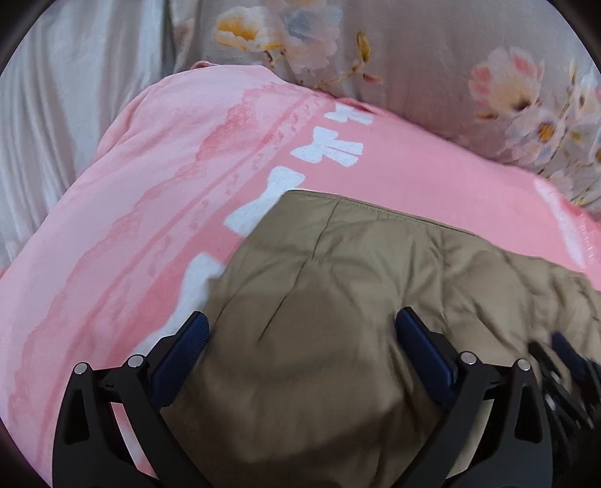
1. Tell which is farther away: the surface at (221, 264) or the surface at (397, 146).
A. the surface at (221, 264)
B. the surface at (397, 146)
B
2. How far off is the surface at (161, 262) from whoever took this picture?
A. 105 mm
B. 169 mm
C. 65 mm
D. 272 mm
B
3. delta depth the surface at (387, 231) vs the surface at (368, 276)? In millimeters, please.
23 mm
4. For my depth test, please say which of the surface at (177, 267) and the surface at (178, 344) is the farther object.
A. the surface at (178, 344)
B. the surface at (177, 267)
B
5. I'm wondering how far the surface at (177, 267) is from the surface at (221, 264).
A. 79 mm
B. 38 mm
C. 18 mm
B
